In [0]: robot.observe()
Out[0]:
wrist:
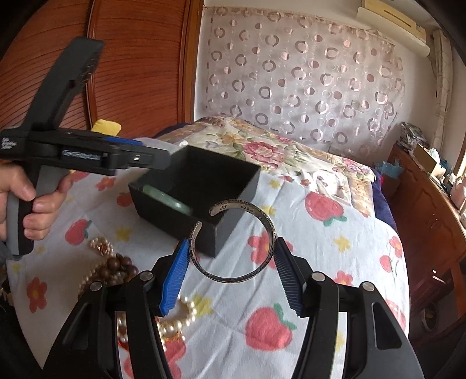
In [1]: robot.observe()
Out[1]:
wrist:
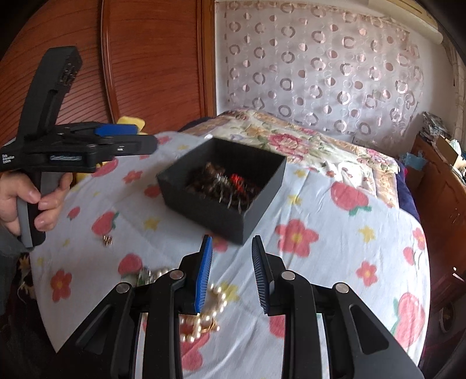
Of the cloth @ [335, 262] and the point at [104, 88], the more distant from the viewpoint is the point at [104, 88].
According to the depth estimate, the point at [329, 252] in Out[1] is 18.7 cm from the camera.
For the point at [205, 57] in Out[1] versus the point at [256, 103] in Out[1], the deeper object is the point at [256, 103] in Out[1].
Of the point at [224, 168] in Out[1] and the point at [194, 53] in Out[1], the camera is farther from the point at [194, 53] in Out[1].
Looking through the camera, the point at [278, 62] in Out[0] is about 145.7 cm away.
